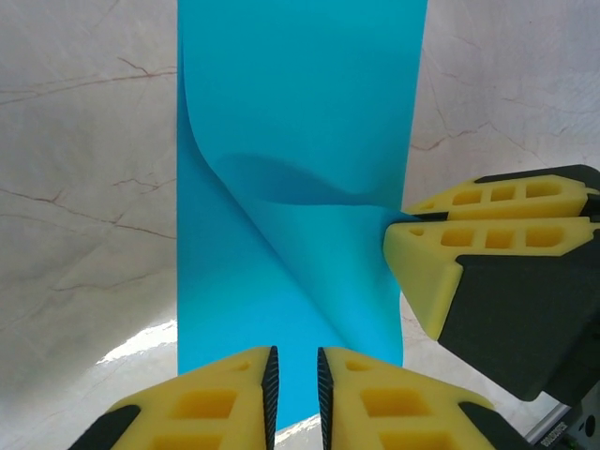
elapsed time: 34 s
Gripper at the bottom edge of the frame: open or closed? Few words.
Slightly open, gap between fingertips

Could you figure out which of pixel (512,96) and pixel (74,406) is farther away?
pixel (512,96)

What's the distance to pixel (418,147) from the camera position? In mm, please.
162 mm

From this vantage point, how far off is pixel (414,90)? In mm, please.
154 mm

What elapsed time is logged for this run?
The logged elapsed time is 34 s.

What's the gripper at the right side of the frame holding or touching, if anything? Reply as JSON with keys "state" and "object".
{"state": "holding", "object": "blue sheet"}

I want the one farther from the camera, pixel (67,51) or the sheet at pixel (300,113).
the sheet at pixel (300,113)

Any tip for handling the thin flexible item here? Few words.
Pinch the edge gently, avoid creasing

